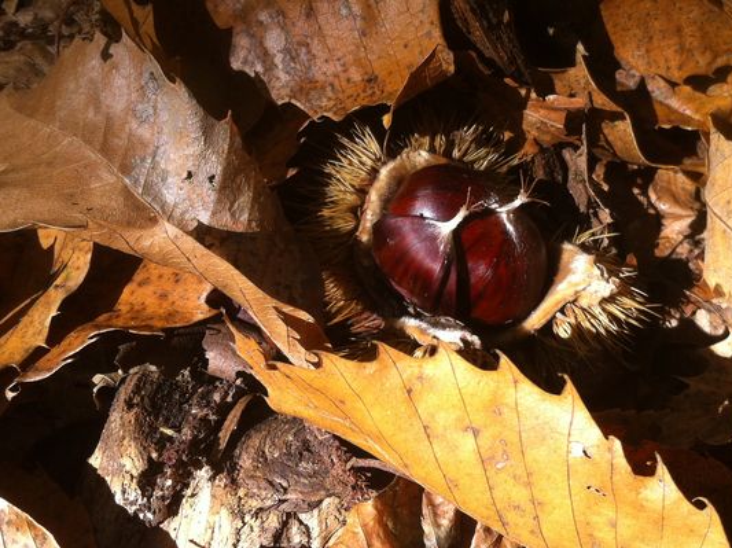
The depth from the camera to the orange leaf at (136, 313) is 0.209 metres.
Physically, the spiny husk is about 0.067 metres in length.
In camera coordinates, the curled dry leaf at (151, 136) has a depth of 0.204 metres.
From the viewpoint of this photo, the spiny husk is 0.228 metres away.
